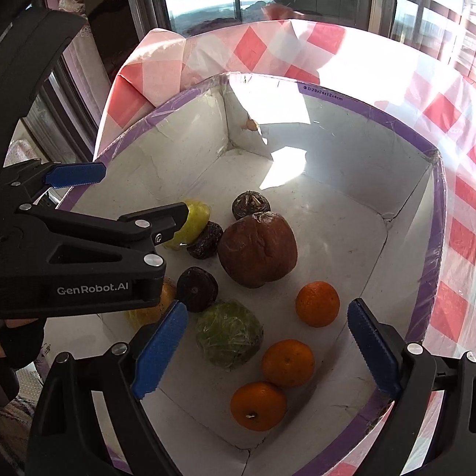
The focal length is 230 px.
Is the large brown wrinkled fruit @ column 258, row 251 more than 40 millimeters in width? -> Yes
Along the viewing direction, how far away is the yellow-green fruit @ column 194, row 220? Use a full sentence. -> Along the camera's viewing axis, the yellow-green fruit @ column 194, row 220 is 208 millimeters out.
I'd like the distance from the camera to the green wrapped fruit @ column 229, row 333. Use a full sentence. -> The distance from the camera to the green wrapped fruit @ column 229, row 333 is 164 millimeters.
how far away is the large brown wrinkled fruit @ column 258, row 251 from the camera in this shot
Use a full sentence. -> In this image, the depth of the large brown wrinkled fruit @ column 258, row 251 is roughly 172 millimeters.
